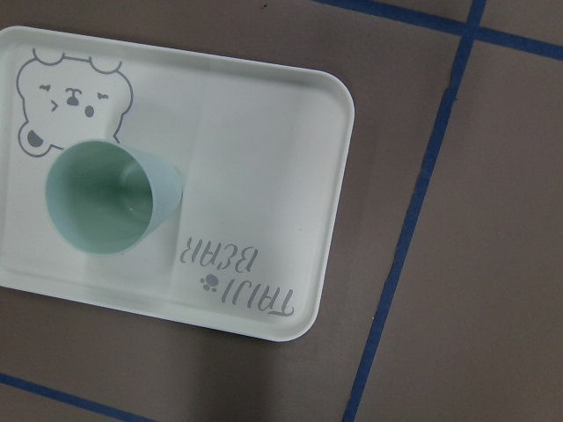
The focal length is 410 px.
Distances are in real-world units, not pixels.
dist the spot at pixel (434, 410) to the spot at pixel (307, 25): 33.7 centimeters
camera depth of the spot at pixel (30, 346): 37.5 centimeters
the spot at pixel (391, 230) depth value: 33.3 centimeters
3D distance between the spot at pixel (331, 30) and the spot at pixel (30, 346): 38.5 centimeters
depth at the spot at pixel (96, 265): 35.8 centimeters
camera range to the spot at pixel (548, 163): 31.6 centimeters
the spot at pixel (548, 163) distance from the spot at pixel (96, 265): 38.3 centimeters
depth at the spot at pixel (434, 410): 34.9 centimeters
